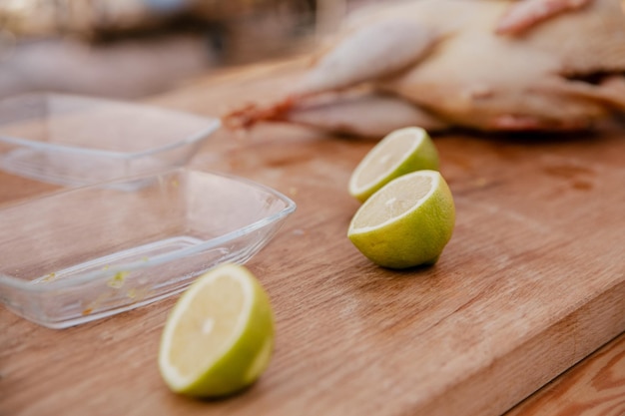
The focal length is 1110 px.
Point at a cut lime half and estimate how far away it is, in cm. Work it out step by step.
Position in the image: (218, 334)
Edge pixels: (187, 394), (249, 271)
Apparent size = √((249 − 187)² + (394 − 271)²) = 138 px
Physical size ≈ 5.0 cm
Distance from the camera = focal length × physical size ÷ apparent size = 1110 × 5.0 ÷ 138 = 40.2 cm
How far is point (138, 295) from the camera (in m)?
0.48
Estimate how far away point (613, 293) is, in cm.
49.9
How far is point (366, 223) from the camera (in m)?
0.51
